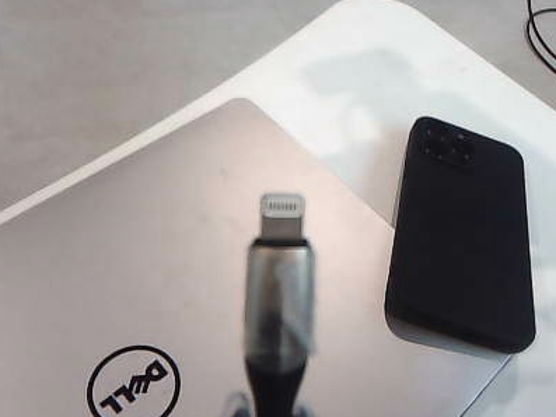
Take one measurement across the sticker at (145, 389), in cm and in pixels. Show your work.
Actual size ~ 4.0 cm
Edge pixels: (87, 389), (179, 389)
Size in the image = 179 - 87 = 92 px
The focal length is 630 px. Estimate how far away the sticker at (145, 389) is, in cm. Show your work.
Distance from the camera = focal length * actual size / size in the image = 630 * 4.0 / 92 = 27.4 cm
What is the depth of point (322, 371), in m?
0.309
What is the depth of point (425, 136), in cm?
42.0
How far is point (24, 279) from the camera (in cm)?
31.0
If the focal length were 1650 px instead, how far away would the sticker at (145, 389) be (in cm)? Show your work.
Distance from the camera = focal length * actual size / size in the image = 1650 * 4.0 / 92 = 71.7 cm
